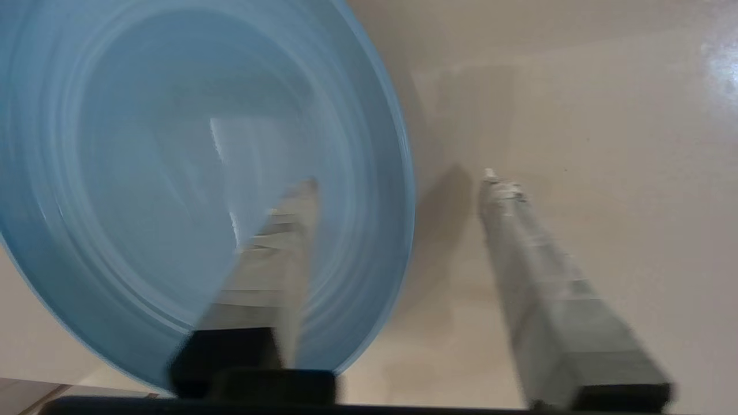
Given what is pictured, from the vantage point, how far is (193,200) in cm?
16.8

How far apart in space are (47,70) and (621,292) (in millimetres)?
241

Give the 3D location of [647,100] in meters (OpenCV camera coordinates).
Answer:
(0.089, -0.035, 0.119)

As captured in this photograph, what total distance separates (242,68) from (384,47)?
5.5cm

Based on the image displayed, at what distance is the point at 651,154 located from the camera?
12.3 cm

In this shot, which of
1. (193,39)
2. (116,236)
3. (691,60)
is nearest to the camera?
(691,60)

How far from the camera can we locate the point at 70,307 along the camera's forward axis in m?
0.163

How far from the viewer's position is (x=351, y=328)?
5.46 inches

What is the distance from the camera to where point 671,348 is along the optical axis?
13.7cm

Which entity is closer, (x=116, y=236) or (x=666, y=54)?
(x=666, y=54)

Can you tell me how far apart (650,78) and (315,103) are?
11.1cm

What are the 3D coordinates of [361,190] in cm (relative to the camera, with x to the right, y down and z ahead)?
(-0.4, -0.7, 13.8)

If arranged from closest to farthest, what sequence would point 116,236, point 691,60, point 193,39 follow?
point 691,60, point 193,39, point 116,236

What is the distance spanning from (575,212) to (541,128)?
0.108 feet

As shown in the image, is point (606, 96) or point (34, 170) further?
point (34, 170)

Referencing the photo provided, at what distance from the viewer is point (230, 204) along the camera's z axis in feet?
0.540

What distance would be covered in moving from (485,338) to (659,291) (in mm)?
65

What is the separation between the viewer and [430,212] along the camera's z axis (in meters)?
0.147

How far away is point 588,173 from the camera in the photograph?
0.423ft

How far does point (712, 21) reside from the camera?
0.110 m

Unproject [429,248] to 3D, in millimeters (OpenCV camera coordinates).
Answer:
(24, 16, 150)

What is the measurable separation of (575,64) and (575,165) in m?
0.033
